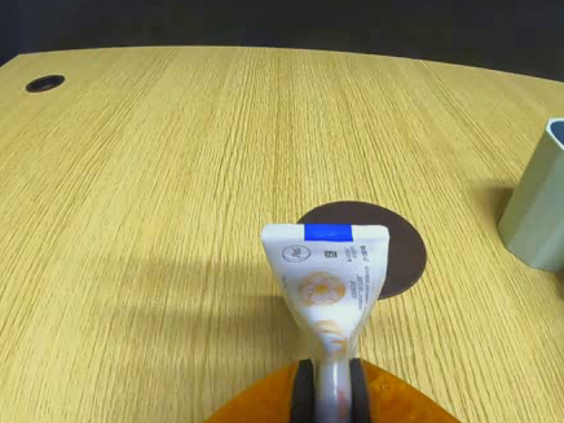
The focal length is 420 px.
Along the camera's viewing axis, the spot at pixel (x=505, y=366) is 7.8 inches out.
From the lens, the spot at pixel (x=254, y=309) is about 9.2 inches away.
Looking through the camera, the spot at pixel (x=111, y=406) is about 7.0 inches away.
